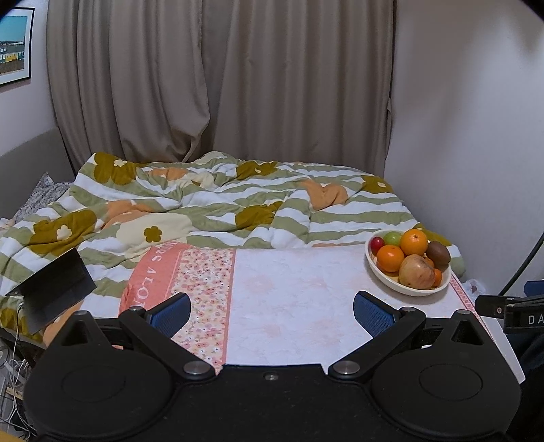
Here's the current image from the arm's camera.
camera range to the surface at <118, 249>: 30.1 inches
the surface at <454, 301> distance from lens: 16.1 inches
the surface at <263, 168>/the striped flowered duvet at pixel <211, 204> closer to camera: the striped flowered duvet at pixel <211, 204>
additional distance the surface at <264, 90> beyond the surface at <230, 218>: 14.6 inches
the pink floral cloth at pixel <292, 299> / the striped flowered duvet at pixel <211, 204> distance: 27.1 inches
nearest to cam (the surface at <81, 248>|the cream bowl at pixel <384, 277>): the cream bowl at pixel <384, 277>
the pink floral cloth at pixel <292, 299> depth: 16.7 inches
